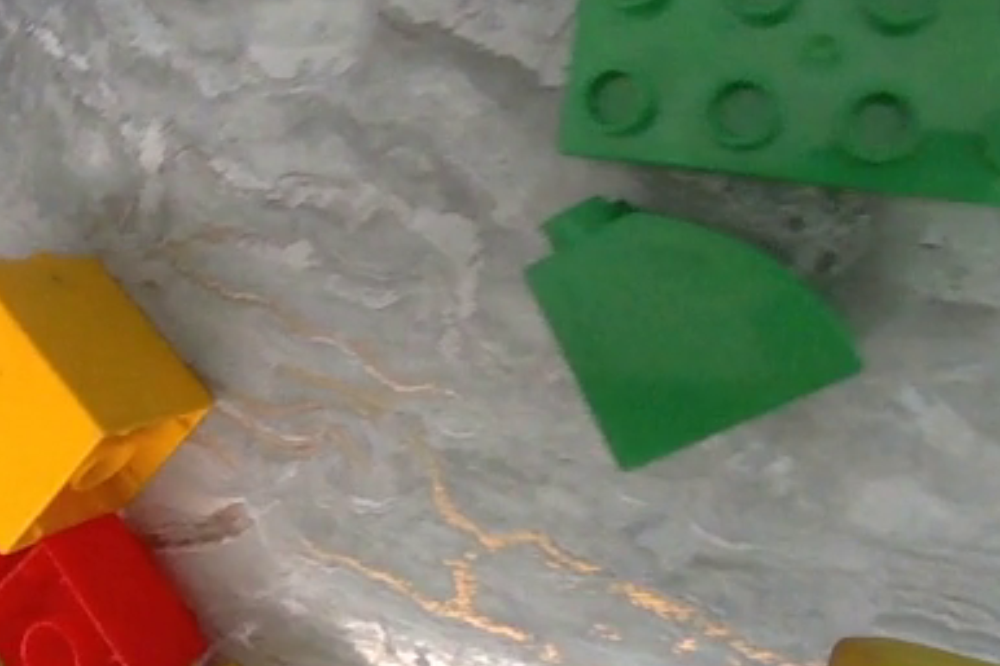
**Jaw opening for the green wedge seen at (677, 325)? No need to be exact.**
3 centimetres

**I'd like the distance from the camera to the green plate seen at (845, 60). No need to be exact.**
12 centimetres

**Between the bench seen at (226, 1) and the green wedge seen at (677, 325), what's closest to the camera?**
the green wedge

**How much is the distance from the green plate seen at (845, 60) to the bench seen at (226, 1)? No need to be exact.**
10 centimetres

